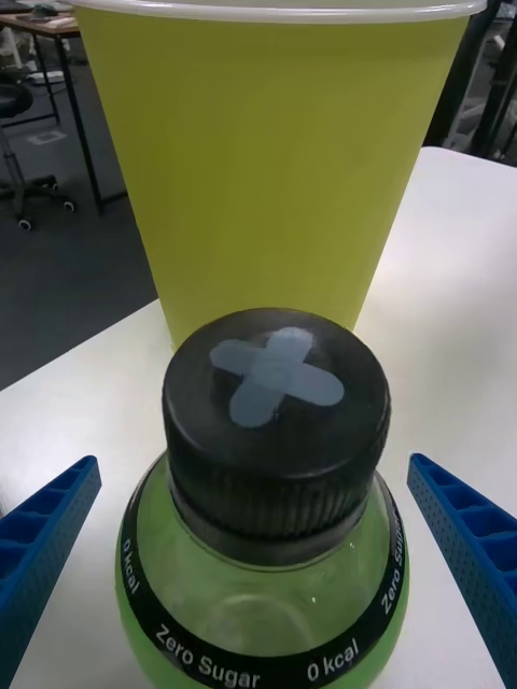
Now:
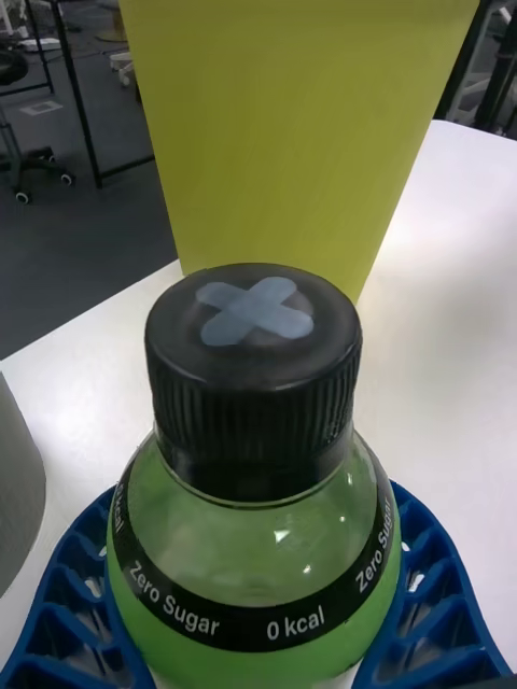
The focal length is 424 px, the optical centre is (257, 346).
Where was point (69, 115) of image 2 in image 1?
[73, 144]
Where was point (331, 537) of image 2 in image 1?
moved
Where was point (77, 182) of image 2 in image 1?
[79, 209]
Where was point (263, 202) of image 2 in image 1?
[235, 244]
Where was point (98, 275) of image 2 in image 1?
[98, 300]
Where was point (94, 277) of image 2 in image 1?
[94, 302]
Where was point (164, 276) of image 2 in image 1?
[146, 312]
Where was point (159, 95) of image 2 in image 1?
[125, 135]
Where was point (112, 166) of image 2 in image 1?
[114, 192]
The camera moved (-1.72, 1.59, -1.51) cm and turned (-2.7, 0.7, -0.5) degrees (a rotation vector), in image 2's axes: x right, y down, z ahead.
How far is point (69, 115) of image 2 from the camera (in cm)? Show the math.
Match in image 1: (73, 144)
Lens distortion: small
Without the rotation = (73, 144) rotated by (2.7, -0.7, 0.5) degrees = (64, 116)
Shift in x = 64 − 69 = -5 px, too small to triangulate
Depth by eye ≈ 250.8 cm
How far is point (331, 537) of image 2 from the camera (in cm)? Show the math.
Match in image 1: it moved, so can't triangulate
Depth by eye ≈ 8.2 cm
